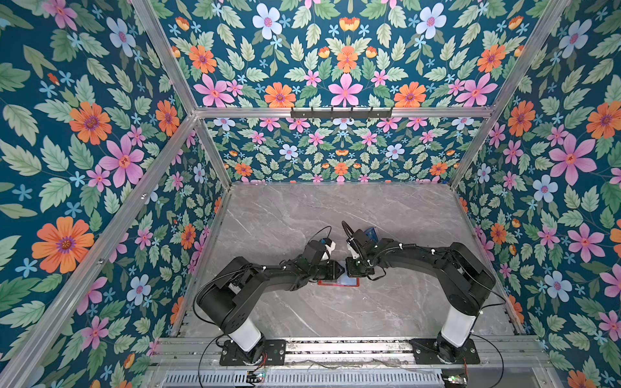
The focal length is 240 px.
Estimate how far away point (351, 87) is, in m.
0.882
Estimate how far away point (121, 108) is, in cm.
64.7
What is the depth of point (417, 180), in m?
1.263
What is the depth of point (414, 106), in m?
0.947
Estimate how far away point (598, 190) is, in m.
0.598
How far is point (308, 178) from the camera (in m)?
1.257
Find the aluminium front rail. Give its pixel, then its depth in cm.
(166, 356), 77.6 cm
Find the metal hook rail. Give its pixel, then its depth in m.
(371, 114), 0.935 m
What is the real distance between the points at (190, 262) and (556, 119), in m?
1.370
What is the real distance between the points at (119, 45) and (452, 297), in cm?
105.0
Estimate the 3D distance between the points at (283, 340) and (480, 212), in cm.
97.9
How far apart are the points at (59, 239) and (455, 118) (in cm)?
128.0
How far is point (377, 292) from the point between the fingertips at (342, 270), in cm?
15.5
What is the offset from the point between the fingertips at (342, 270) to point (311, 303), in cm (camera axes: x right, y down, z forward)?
-11.3, 11.0, -4.1
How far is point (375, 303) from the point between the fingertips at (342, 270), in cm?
16.6
